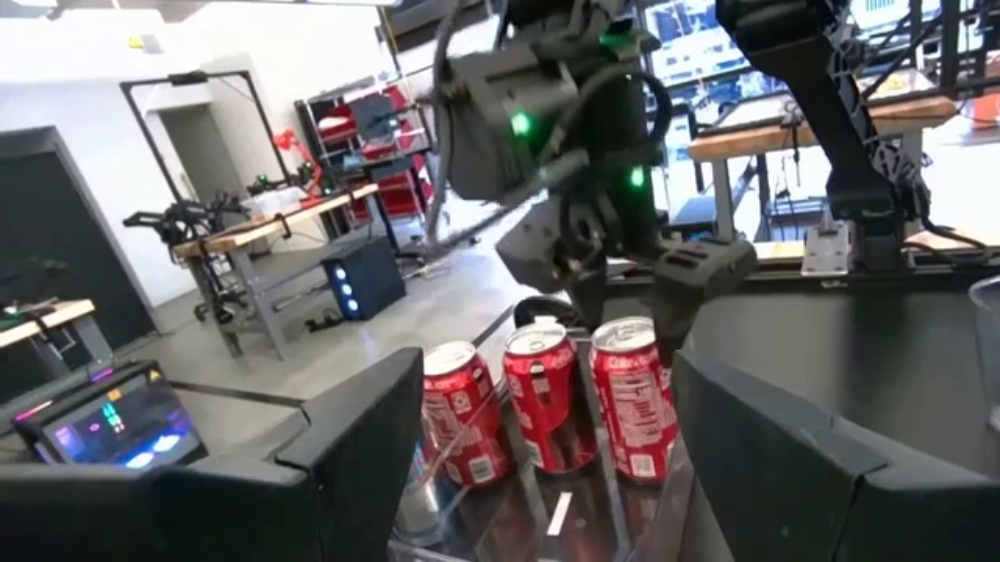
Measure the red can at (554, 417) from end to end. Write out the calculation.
Actual size ~ 13.1 cm
Endpoints: (530, 324), (569, 472)
Size in pixels = sqrt((569 - 530)**2 + (472 - 324)**2) = 153 px
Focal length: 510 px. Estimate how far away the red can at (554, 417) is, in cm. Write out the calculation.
Depth = focal length * actual size / size in pixels = 510 * 13.1 / 153 = 43.7 cm
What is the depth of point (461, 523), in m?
0.43
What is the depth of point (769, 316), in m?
0.60
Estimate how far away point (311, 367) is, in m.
2.86
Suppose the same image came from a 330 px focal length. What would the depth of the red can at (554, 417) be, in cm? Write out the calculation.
Depth = focal length * actual size / size in pixels = 330 * 13.1 / 153 = 28.3 cm
